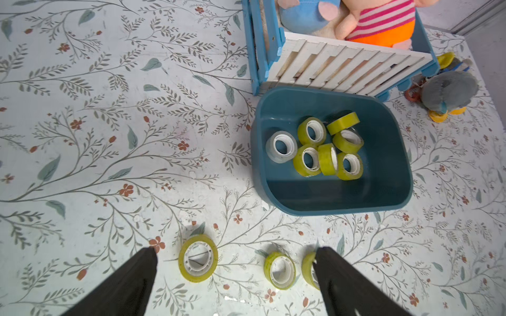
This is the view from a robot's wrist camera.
Quick check: fingertips to the roll at (x=283, y=136), along the approach axis, how far?

About 0.210 meters.

Robot self-check: advance 0.055 meters in gripper direction; still short of the tape at (x=199, y=250)?

Yes.

Which way, and how far, should the hand shift sideways to be centered on the small plush at (x=306, y=15)?

Right 0.098 meters.

Should the hand be moved left or right to match up with the roll at (x=283, y=136)?

Right.

From the wrist camera view, is the tape at (x=199, y=250) on the gripper's left side?

Yes.

